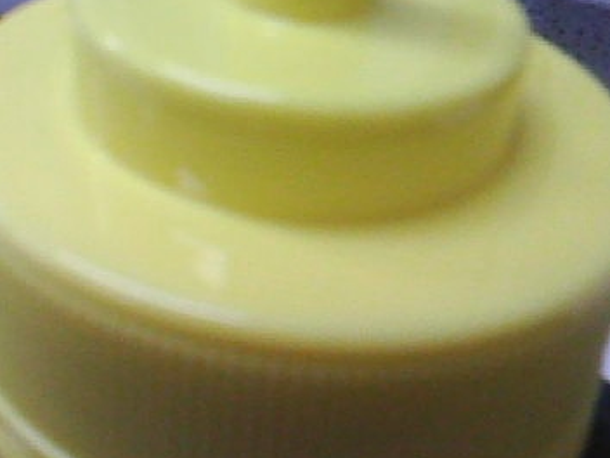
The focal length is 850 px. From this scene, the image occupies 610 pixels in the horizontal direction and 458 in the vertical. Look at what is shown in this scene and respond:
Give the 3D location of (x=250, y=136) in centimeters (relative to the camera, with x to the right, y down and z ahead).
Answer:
(-0.4, -0.6, 5.5)

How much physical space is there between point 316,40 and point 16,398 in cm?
3.4

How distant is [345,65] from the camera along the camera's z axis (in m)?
0.058

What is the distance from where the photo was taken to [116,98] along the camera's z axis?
0.059m

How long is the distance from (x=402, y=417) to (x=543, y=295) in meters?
0.012

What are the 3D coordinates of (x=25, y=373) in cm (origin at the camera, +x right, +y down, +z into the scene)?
(-2.0, 1.0, 6.1)

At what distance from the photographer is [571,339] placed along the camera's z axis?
0.199 ft

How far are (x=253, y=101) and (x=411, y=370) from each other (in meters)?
0.019

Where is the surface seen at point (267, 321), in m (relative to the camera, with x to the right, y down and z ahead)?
(-0.002, 0.006, 0.052)

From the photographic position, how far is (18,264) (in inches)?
2.21

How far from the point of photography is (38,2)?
0.264 feet

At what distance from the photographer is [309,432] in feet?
0.182

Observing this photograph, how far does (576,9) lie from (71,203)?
0.253m

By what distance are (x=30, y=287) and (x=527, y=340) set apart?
0.032 m

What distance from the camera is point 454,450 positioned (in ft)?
0.199

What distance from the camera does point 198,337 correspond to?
52 mm

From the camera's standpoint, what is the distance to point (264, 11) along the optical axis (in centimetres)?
6.3
